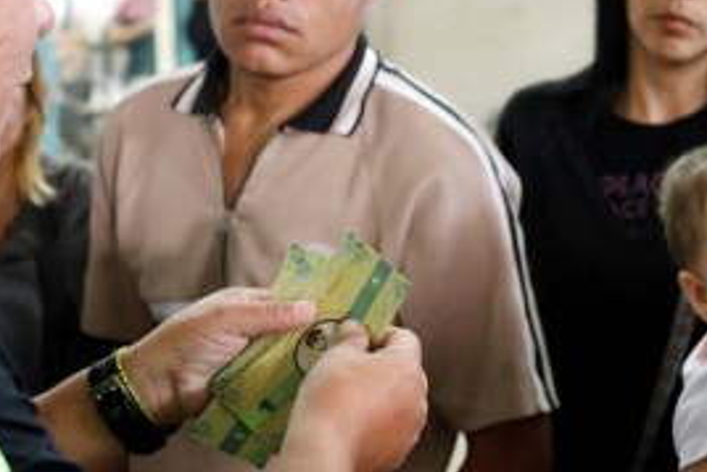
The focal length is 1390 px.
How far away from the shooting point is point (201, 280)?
80.3 inches

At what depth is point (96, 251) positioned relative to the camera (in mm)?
2190

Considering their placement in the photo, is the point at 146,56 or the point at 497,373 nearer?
the point at 497,373

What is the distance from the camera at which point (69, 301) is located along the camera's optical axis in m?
2.69

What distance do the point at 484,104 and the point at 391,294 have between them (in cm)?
1145

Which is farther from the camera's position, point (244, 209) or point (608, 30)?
point (608, 30)

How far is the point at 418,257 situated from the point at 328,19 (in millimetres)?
395

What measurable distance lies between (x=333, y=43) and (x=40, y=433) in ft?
3.83

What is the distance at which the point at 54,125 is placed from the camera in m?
6.65

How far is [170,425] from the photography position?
1691mm

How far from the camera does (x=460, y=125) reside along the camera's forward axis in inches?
78.6

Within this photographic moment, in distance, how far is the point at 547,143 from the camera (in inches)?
92.7

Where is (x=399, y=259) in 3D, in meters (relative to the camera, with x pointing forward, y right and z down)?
(1.92, 0.06, 0.03)

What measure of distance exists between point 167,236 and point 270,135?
0.70ft

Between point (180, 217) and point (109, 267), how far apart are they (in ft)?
0.61

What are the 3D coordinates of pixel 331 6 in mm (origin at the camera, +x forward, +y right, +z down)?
(2055, -33, -337)

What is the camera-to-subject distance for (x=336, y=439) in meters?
1.24

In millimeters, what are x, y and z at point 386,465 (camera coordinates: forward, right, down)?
(1349, 32, 225)

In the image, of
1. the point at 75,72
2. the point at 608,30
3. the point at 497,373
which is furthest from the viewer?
the point at 75,72

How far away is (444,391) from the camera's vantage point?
6.39 ft

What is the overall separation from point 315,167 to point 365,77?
0.18 meters

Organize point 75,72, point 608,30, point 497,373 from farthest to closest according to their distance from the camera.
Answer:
point 75,72 > point 608,30 > point 497,373
